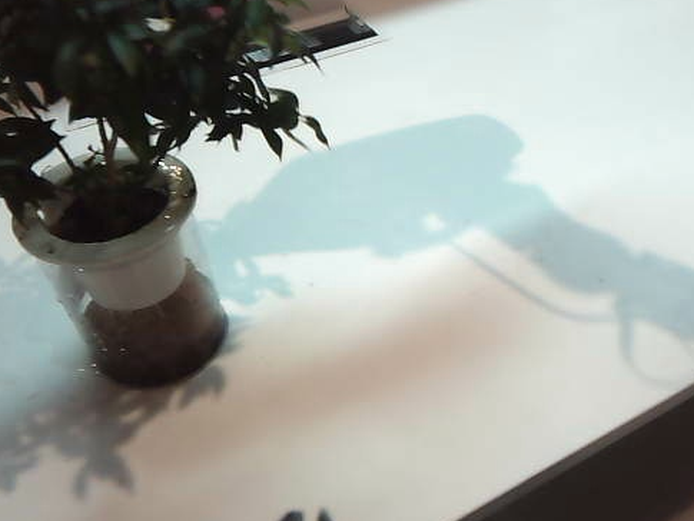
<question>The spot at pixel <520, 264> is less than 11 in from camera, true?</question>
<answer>nope</answer>
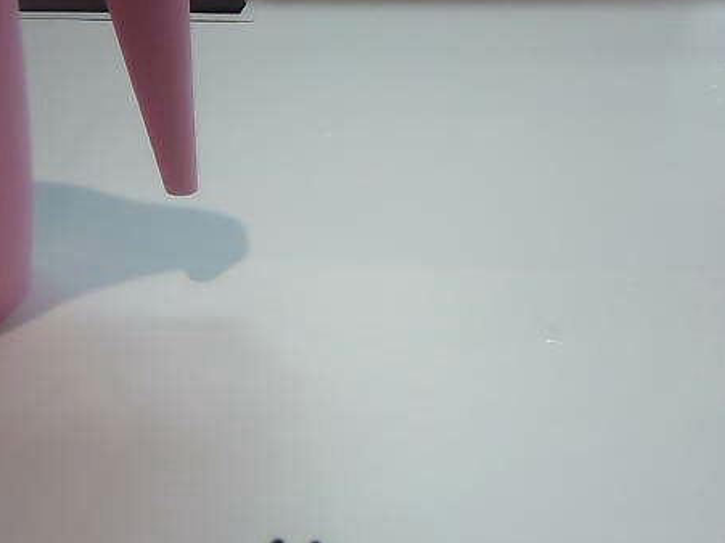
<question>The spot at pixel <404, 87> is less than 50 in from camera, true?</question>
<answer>yep</answer>
